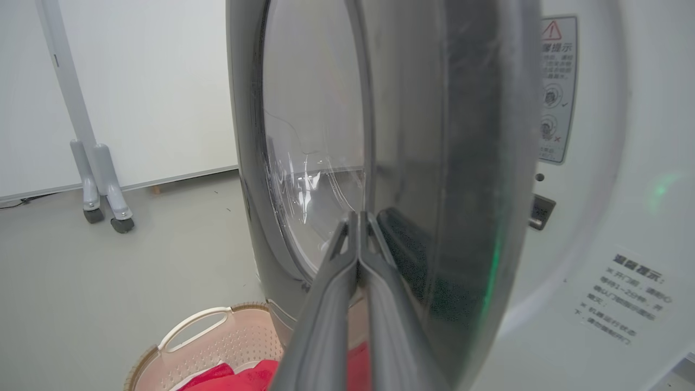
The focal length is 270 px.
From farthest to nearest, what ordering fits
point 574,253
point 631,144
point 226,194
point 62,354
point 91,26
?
point 226,194
point 91,26
point 62,354
point 574,253
point 631,144

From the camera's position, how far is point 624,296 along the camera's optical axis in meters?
0.124

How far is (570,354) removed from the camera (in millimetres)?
147

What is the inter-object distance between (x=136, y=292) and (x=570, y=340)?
31.72 inches

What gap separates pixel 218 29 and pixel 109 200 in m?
0.683

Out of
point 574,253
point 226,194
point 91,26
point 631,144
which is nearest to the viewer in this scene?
point 631,144

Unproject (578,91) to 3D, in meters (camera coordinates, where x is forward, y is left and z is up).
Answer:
(0.130, -0.119, 0.065)

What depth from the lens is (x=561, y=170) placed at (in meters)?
0.144

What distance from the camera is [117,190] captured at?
84.0cm

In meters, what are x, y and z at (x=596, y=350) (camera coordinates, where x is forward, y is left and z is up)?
(0.137, -0.137, -0.073)

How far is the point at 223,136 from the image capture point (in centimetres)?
101.8

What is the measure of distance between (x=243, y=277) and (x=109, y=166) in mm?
581

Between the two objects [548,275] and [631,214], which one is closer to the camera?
[631,214]

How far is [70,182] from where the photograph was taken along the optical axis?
0.838 m

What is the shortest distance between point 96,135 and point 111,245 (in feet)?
1.100

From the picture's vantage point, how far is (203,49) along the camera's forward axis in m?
0.886

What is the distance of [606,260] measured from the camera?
12.7cm

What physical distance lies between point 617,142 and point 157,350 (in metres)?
0.501

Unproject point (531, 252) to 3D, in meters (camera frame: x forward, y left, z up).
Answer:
(0.165, -0.117, -0.023)

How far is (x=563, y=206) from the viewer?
147 mm

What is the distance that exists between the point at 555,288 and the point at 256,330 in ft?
1.365

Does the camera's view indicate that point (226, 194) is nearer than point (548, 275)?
No
